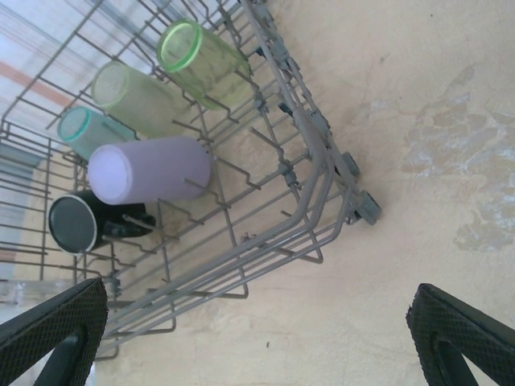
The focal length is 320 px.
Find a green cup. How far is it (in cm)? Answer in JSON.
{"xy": [197, 56], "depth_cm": 34.5}
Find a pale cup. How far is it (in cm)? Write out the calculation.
Position in the image: (133, 89)
Edges: (128, 126), (153, 77)
Size in pixels = √((153 − 128)² + (126 − 77)²) = 55 px
Real size ≈ 6.9 cm
Depth = focal length × real size ÷ size in pixels = 320 × 6.9 ÷ 55 = 40.1 cm
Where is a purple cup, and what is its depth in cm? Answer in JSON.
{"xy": [149, 169], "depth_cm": 32.9}
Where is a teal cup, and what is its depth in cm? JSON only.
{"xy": [84, 129], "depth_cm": 41.4}
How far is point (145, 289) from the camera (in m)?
0.456
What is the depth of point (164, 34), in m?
0.367
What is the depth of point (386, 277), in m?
0.284
